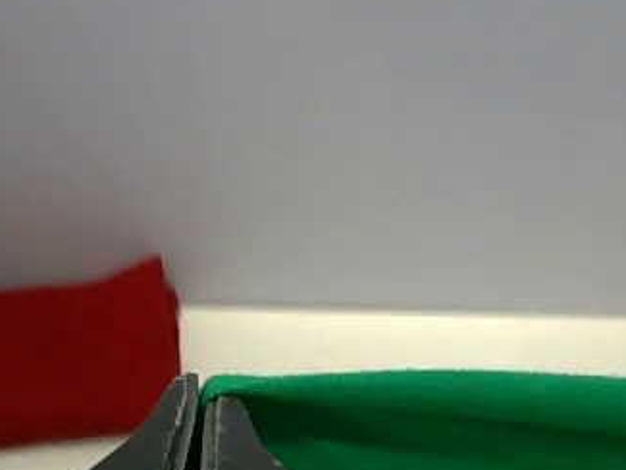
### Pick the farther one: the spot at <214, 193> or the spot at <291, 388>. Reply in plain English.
It's the spot at <214, 193>.

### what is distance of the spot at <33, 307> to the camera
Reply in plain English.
74.3cm or so.

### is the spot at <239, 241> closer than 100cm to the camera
Yes.

